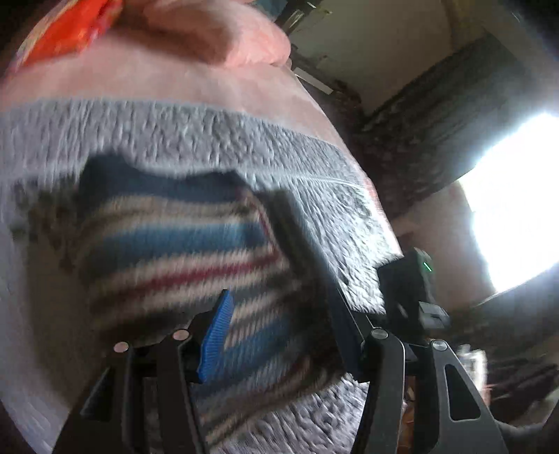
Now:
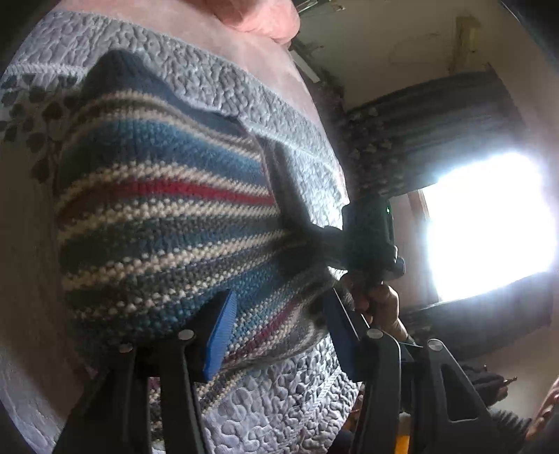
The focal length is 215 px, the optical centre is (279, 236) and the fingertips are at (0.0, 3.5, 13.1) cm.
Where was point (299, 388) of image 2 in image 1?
[327, 418]
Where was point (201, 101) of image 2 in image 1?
[197, 162]
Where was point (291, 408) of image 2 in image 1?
[317, 436]
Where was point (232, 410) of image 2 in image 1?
[251, 440]
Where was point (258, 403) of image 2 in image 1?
[279, 434]
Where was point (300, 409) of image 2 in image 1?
[328, 436]
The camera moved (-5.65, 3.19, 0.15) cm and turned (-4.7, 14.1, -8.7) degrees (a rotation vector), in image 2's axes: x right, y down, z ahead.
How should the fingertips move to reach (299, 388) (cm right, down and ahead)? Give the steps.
Same point in image 1: (327, 418)
Lens distortion: large, but it mostly cancels out here
Without the rotation = (327, 418) rotated by (4.7, -14.1, 8.7) degrees = (248, 389)
Disparity in x = 248 - 299 = -51 px
Pixels from centre = 248 - 279 = -31 px
Depth = (focal length × move right - pixels from centre × move ahead) / disparity = (215 × (-5.65) - (-31) × 0.15) / (-51) = (-1214.75 - (-4.65)) / (-51) = -1210.1 / (-51) = 23.7 cm
Right of the camera ≈ 2.8 cm
Down from the camera ≈ 20.7 cm
Offset = (right, down, depth) - fingertips = (2.8, 20.7, 23.7) - (0.0, 3.5, 13.1) = (2.8, 17.2, 10.6) cm
Would the fingertips close on that exact spot? no
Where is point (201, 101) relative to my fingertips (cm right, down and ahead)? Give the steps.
Same point in image 1: (197, 162)
Lens distortion: too large to triangulate
Depth by eye ≈ 22.7 cm
Right of the camera ≈ -10.2 cm
Down from the camera ≈ -17.7 cm
Offset = (right, down, depth) - fingertips = (-10.2, -17.7, 22.7) - (0.0, 3.5, 13.1) = (-10.2, -21.2, 9.6) cm
Would the fingertips close on that exact spot? no
